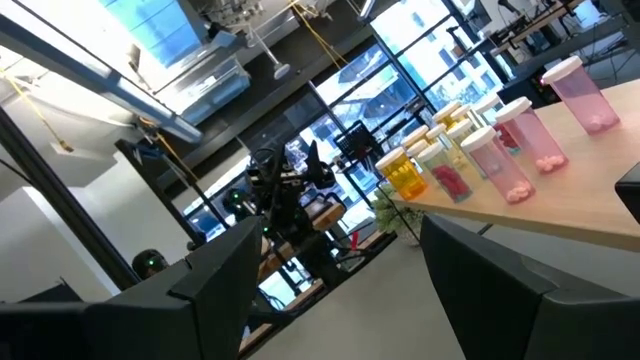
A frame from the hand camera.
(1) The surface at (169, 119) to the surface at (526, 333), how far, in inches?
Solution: 80
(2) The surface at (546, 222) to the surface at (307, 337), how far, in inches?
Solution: 21
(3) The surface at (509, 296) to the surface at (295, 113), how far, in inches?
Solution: 101
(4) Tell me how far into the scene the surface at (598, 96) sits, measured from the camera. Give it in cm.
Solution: 25
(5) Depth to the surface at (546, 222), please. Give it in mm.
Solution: 210
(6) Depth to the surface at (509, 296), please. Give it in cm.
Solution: 7
